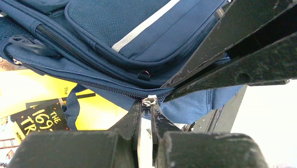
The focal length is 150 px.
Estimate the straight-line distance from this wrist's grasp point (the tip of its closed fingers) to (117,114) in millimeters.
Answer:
139

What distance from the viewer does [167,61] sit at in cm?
15.8

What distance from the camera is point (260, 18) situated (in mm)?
67

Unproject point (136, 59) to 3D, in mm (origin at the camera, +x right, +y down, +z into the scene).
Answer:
(-14, -27, 157)

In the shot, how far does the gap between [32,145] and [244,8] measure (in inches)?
3.72

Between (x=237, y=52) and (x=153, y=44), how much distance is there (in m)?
0.096

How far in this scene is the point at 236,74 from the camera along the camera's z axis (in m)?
0.090

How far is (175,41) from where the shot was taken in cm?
16.7

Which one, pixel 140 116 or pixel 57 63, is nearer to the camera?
pixel 140 116

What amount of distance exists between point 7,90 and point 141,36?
0.776ft

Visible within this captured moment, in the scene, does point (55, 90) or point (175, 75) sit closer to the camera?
point (175, 75)

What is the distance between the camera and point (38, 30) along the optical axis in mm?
165

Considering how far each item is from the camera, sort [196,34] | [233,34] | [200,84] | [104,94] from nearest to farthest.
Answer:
[233,34] → [200,84] → [104,94] → [196,34]

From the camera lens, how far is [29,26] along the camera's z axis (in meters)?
0.166

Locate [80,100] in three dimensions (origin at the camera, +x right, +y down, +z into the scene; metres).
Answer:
(-0.119, 0.026, 0.259)

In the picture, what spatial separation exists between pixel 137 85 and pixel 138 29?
68 millimetres

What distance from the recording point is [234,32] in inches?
3.16

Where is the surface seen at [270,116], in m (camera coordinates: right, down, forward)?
(0.406, 0.105, 0.501)

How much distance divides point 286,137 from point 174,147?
703mm

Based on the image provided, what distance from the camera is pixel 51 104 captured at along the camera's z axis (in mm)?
233

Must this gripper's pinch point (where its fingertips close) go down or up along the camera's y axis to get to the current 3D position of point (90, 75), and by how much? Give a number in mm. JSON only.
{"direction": "up", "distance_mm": 28}

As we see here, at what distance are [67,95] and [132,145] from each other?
0.245 meters

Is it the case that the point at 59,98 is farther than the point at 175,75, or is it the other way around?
the point at 59,98

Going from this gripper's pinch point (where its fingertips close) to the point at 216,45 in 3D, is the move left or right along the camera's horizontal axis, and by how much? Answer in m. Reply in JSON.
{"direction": "right", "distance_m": 0.044}

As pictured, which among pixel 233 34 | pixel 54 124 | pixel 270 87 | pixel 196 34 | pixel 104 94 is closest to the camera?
pixel 233 34

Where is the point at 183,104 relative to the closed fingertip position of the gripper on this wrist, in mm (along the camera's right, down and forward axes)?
(39, 2, 13)

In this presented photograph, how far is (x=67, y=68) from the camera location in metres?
0.145
